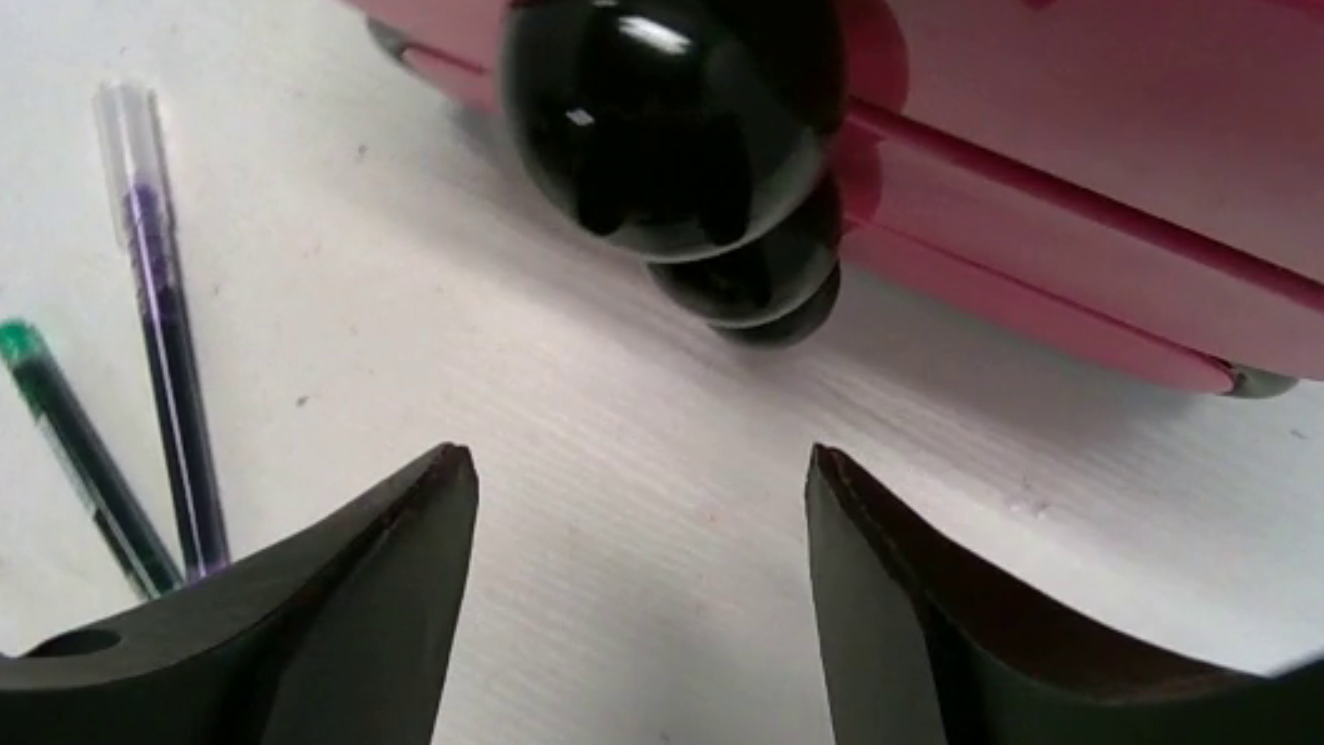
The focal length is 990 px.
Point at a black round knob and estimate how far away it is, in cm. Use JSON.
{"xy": [670, 48], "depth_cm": 7.4}
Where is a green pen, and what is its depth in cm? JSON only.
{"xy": [104, 487], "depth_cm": 25.4}
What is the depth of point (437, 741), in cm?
24.1
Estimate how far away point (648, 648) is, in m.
0.234
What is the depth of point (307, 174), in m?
0.256
